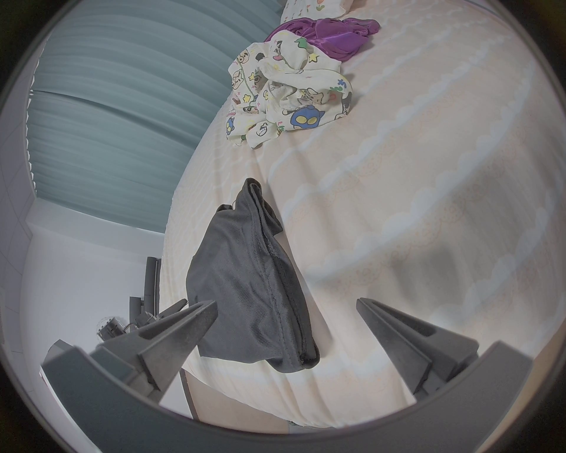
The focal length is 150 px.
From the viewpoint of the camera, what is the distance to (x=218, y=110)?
113.5 centimetres

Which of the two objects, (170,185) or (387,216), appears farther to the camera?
(170,185)

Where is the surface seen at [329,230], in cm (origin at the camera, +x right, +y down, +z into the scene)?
(4.2, 0.4, 13.7)

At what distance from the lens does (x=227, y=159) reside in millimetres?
381

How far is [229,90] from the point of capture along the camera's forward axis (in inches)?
39.97

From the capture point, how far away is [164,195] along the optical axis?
1.682 m

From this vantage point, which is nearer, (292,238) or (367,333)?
(367,333)

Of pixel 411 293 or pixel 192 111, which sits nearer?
pixel 411 293

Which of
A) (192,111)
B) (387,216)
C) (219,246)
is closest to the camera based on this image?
(387,216)

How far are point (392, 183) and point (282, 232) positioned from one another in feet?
0.400

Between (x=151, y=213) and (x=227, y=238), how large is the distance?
7.979 feet

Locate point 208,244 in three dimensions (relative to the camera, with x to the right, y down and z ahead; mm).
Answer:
(-135, 34, 262)

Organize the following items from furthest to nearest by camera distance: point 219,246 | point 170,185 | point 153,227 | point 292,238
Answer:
1. point 153,227
2. point 170,185
3. point 219,246
4. point 292,238

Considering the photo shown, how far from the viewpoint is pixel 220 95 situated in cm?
103.2

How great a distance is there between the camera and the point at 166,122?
1032 mm

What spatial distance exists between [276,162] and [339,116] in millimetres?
107

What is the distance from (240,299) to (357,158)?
20.7 centimetres

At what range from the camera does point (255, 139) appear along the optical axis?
0.850 ft

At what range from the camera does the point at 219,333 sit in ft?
0.662

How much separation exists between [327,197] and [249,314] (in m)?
0.157

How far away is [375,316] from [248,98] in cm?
39.9

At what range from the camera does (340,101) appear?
0.157 meters

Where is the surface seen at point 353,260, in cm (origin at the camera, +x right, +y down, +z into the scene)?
(5.7, 2.8, 11.7)
